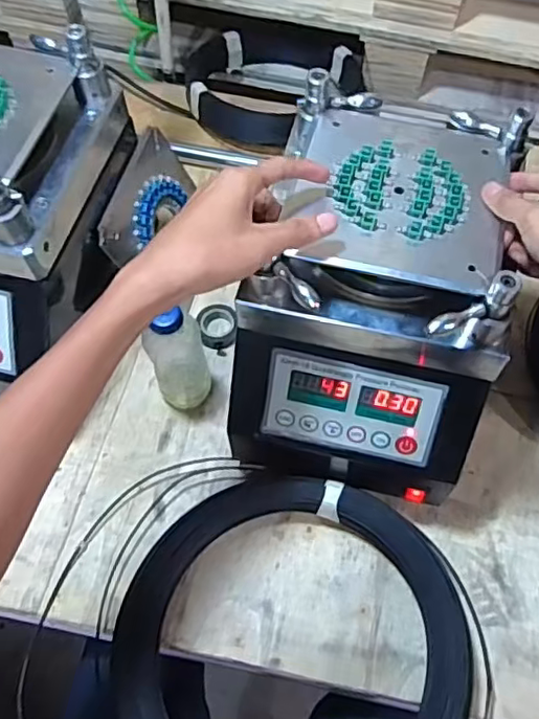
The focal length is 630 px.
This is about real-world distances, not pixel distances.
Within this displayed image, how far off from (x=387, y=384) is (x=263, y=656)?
0.946 ft

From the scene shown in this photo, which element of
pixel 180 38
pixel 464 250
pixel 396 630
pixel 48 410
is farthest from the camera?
pixel 180 38

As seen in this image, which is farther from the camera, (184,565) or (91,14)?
(91,14)

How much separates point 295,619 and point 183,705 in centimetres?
18.2

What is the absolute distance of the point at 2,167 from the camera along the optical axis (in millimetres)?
515

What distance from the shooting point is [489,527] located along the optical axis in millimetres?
649

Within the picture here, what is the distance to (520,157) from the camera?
531mm

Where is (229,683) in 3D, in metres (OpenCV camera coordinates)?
(-0.075, 0.631, 1.232)

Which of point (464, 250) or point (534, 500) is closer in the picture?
point (464, 250)

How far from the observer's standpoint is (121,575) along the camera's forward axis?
62.6 cm

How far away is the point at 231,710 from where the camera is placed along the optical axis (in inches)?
48.11

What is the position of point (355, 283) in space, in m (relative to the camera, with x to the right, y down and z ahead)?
(0.070, -0.062, 0.504)

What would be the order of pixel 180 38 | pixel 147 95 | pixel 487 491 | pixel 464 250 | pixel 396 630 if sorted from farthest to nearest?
pixel 180 38 → pixel 147 95 → pixel 487 491 → pixel 396 630 → pixel 464 250

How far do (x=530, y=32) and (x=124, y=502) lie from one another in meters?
0.848

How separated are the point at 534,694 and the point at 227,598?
0.304m

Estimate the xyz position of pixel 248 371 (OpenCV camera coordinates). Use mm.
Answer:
(-18, 10, 557)

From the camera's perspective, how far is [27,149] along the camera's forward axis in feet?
1.755

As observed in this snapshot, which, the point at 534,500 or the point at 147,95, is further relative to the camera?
the point at 147,95

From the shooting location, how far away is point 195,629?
0.608 m

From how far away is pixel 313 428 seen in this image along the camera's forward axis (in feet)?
1.870

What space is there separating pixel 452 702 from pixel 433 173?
0.446 meters

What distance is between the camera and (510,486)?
0.667 metres

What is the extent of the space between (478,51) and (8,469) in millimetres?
861
